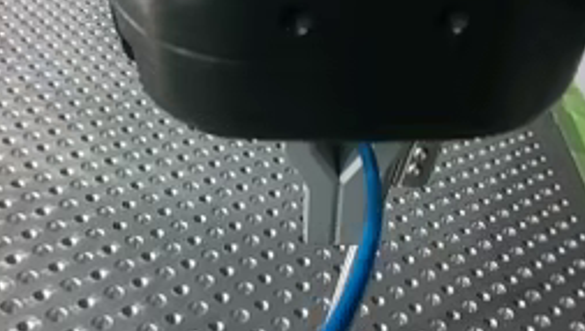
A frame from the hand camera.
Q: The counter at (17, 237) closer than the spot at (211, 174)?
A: yes
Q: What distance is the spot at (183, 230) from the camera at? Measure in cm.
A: 38 centimetres
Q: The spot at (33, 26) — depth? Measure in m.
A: 0.56 metres
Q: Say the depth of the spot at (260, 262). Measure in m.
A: 0.37 metres
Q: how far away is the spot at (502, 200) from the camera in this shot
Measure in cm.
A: 48 centimetres
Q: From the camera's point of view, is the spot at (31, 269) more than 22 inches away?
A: no
